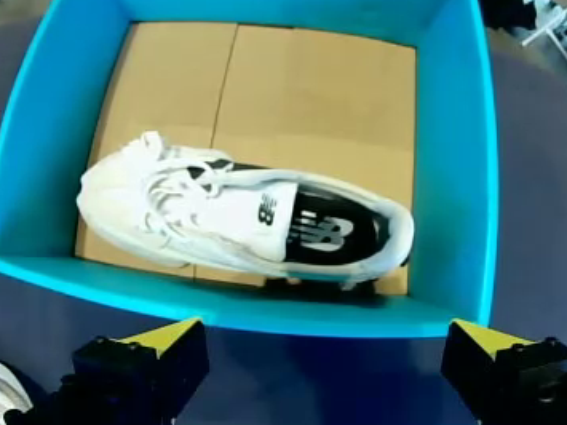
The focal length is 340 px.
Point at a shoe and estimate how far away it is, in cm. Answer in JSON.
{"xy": [174, 205], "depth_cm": 22.5}
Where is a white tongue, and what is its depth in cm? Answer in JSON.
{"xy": [246, 216], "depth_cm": 21.7}
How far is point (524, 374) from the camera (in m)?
0.07
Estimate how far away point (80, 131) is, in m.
0.28
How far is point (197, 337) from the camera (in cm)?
9.5
